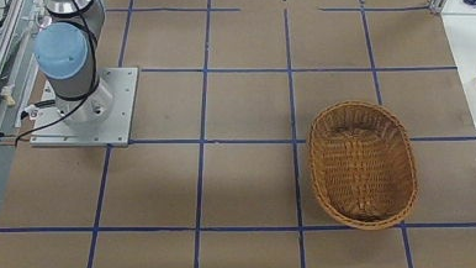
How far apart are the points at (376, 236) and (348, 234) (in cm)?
6.6
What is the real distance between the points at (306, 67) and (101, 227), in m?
0.708
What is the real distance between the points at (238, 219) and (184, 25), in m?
0.664
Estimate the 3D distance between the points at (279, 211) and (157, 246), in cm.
29.7
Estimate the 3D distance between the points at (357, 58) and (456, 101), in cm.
29.9
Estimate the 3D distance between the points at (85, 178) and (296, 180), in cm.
52.7
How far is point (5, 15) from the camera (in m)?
2.321
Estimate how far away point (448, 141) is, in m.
1.177
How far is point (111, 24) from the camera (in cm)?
139.5
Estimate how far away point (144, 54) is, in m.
1.324
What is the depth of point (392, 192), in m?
1.083
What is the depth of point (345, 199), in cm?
108.0
